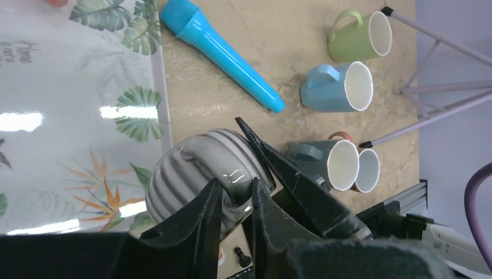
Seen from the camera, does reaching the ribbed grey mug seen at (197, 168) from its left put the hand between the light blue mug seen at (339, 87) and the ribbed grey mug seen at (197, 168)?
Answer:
no
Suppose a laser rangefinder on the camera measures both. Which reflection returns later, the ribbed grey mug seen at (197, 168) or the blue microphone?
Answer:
the blue microphone
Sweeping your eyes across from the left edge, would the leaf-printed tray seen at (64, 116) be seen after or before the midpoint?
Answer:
before
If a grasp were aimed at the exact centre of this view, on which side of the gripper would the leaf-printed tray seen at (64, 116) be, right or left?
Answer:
left
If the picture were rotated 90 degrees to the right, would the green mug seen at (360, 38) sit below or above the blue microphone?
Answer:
below
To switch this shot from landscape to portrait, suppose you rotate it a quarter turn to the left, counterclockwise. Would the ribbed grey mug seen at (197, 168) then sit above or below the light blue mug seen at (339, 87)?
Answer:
below
